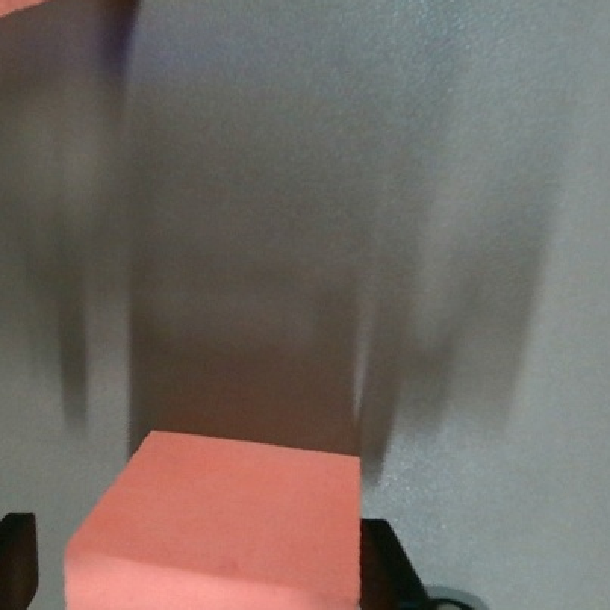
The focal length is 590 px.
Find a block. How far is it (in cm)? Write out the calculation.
Location: (211, 566)
Edge pixels: (65, 560), (357, 560)
Size in pixels = 357 - 65 = 292 px
True size ≈ 6.1 cm
Depth = focal length * true size / size in pixels = 590 * 6.1 / 292 = 12.3 cm
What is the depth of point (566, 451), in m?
0.155
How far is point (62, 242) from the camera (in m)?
0.167
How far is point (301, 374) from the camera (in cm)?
16.4
